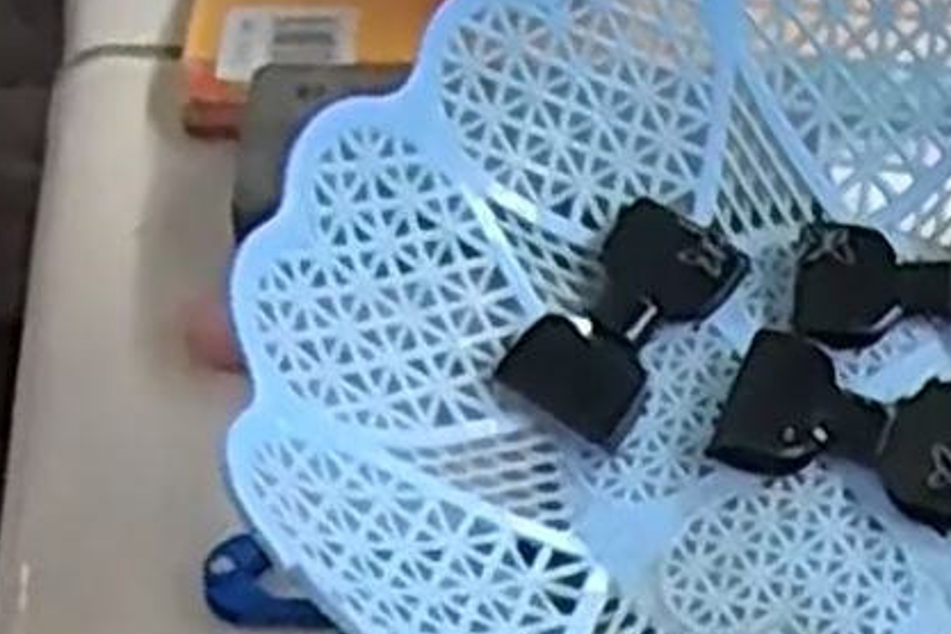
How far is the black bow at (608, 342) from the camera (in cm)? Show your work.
Edges: (695, 223), (545, 418)
True span ~ 6.2 cm
Apparent span = sqrt((695 - 545)**2 + (418 - 223)**2) = 246 px
Focal length ~ 1680 px
Depth = focal length * true span / apparent span = 1680 * 6.2 / 246 = 42.3 cm
